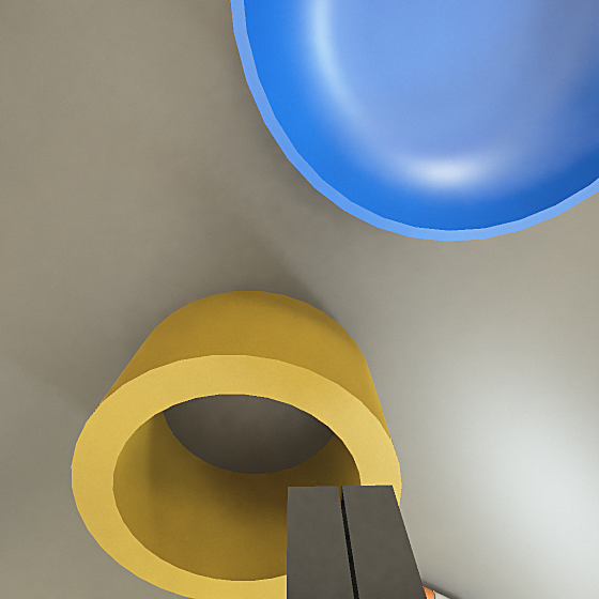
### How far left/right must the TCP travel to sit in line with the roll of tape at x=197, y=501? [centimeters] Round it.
Approximately 5 centimeters to the left.

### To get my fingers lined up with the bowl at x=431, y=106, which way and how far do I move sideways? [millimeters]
Best guess: 33 millimeters to the right.

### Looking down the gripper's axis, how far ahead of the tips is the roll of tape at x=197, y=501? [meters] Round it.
Estimated 0.06 meters.

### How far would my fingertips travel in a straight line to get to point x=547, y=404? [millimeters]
It's 125 millimeters.

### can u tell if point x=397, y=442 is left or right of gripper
It's right for point x=397, y=442.

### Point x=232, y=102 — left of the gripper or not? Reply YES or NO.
YES.

